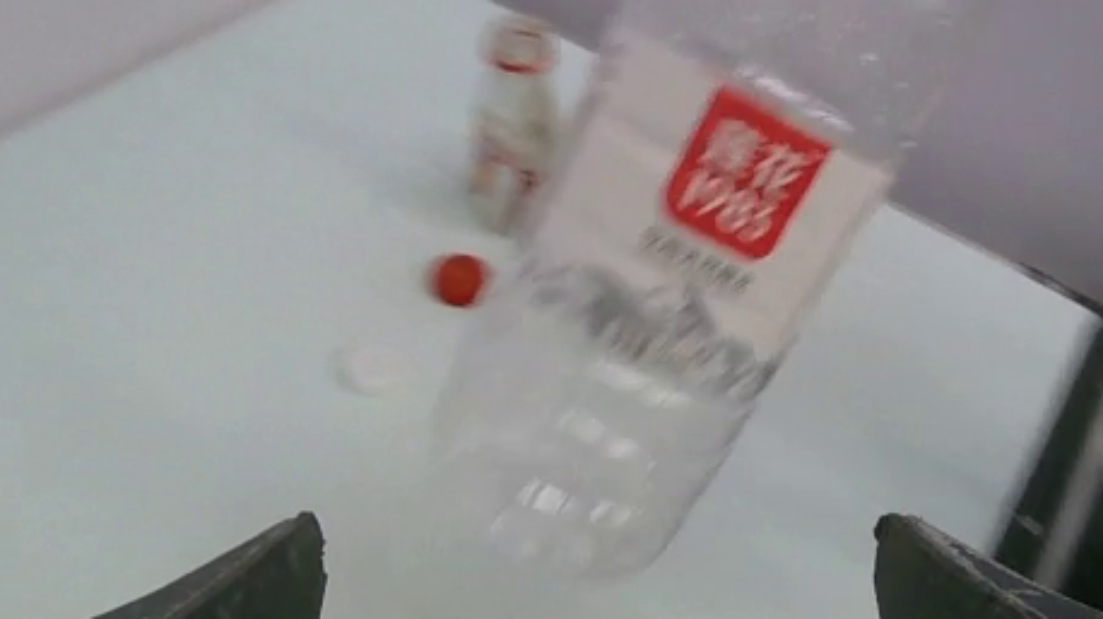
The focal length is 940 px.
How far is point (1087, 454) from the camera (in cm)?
62.0
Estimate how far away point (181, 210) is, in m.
0.635
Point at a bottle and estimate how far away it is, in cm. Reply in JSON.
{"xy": [779, 51], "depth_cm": 16.2}
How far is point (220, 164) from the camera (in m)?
0.667
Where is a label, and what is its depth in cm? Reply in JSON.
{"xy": [699, 213], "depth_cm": 17.2}
